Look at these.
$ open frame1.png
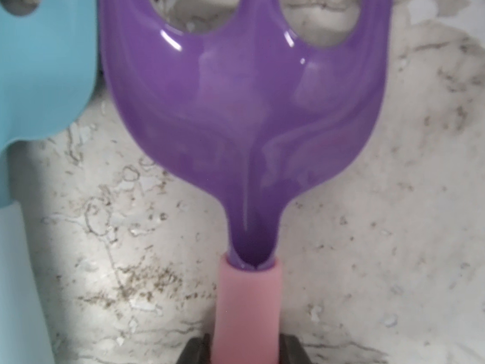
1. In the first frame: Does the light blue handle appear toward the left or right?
left
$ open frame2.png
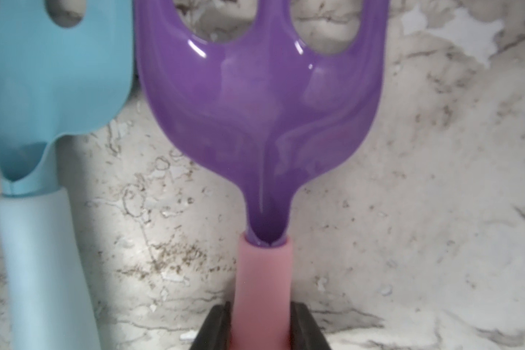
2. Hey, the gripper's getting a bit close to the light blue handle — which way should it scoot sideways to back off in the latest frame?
right
